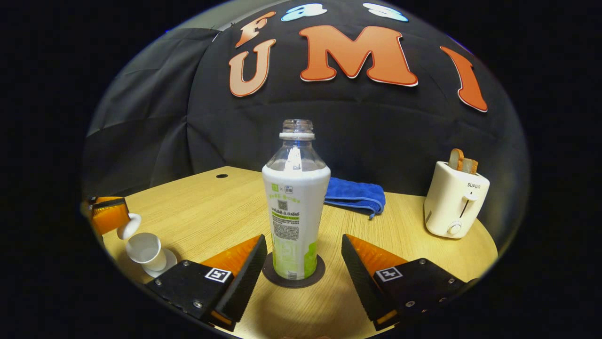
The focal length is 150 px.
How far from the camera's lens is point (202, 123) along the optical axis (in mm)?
652

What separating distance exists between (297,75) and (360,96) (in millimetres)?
211

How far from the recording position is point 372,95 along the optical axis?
32.5cm

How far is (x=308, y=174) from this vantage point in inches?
3.93

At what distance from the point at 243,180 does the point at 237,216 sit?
0.741 feet

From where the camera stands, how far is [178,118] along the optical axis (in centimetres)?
63.4

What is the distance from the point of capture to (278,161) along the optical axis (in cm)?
10.5

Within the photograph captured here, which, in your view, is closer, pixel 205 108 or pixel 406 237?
pixel 406 237

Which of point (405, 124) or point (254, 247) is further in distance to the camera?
point (405, 124)

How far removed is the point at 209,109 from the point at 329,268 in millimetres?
845

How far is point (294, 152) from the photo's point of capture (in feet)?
0.35

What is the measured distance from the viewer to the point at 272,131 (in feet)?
1.61

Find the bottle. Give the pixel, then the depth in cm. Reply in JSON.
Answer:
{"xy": [295, 197], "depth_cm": 10.3}

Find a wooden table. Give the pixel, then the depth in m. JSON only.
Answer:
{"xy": [207, 206], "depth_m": 0.321}

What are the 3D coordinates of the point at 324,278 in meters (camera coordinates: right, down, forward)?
(0.030, 0.163, 0.160)

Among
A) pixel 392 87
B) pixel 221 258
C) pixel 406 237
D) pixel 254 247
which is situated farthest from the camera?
pixel 392 87

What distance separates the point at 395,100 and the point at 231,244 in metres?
0.53

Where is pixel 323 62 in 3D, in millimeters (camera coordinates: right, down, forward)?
(64, -377, 336)

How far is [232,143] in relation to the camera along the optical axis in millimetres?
597
